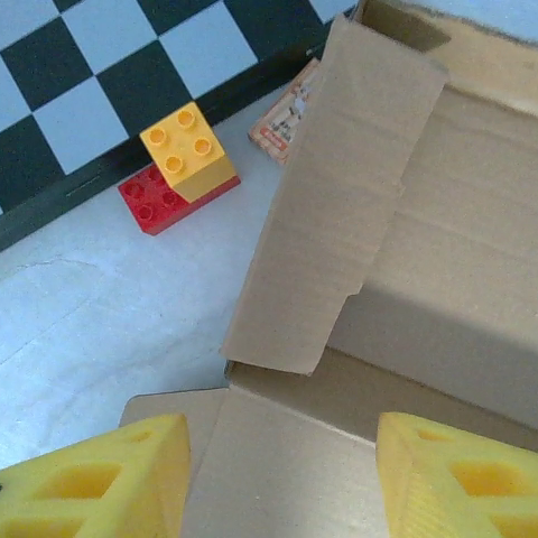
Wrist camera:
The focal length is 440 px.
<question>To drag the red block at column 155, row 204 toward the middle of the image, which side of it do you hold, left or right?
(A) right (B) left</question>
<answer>(A) right</answer>
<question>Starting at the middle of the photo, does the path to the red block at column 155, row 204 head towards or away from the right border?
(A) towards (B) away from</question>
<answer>(B) away from</answer>
